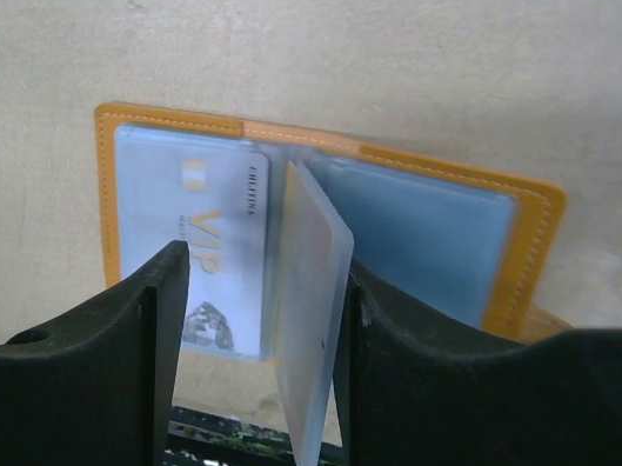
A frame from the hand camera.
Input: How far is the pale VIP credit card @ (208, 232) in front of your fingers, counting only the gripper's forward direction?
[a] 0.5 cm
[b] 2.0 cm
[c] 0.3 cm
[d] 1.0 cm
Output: b
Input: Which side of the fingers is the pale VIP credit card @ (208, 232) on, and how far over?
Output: 1.7 cm left
